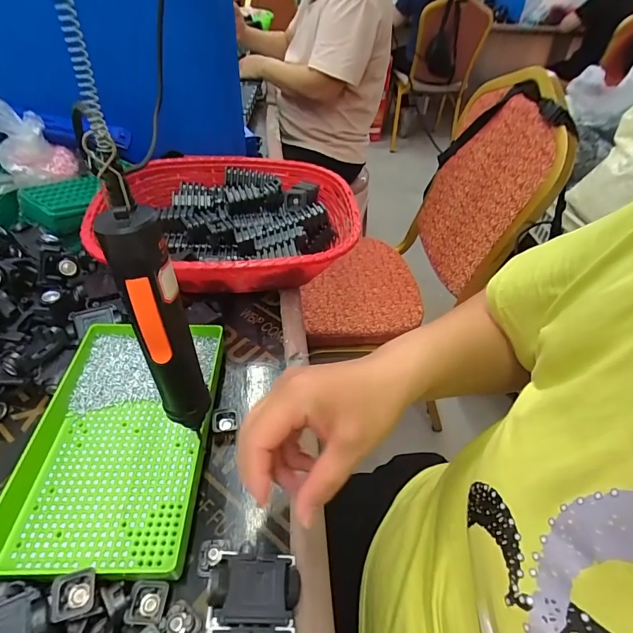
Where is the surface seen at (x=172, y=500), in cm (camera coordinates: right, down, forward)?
(-12.6, 16.0, 34.5)

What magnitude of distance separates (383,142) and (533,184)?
1940 millimetres

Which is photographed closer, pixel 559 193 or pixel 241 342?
pixel 241 342

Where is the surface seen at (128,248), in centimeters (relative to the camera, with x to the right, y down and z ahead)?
(-9.8, -3.6, 20.7)

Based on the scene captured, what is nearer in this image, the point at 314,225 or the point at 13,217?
the point at 314,225

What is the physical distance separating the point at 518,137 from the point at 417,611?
78.0cm

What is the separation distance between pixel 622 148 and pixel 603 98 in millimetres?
346

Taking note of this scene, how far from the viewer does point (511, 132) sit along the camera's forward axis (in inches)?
30.19

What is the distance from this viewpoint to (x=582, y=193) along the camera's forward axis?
119.9cm

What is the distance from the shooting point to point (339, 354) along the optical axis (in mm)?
914

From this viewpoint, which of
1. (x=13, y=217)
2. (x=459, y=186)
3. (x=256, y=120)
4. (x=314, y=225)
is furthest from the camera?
(x=256, y=120)

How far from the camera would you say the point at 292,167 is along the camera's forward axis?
633mm

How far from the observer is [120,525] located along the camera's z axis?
330 mm

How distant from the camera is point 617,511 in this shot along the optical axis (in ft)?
0.593

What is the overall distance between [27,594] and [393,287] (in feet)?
2.828

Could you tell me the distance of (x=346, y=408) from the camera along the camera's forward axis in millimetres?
261

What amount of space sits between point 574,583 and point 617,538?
0.098 feet

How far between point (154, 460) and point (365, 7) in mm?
840

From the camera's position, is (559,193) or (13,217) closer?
(13,217)

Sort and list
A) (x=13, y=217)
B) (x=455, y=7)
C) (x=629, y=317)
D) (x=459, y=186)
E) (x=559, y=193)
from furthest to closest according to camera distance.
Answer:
1. (x=455, y=7)
2. (x=459, y=186)
3. (x=559, y=193)
4. (x=13, y=217)
5. (x=629, y=317)

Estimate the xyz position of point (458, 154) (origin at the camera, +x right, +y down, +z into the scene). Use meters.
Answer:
(0.328, -0.375, 0.917)

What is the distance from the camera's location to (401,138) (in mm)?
2432

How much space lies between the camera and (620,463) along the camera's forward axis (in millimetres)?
186
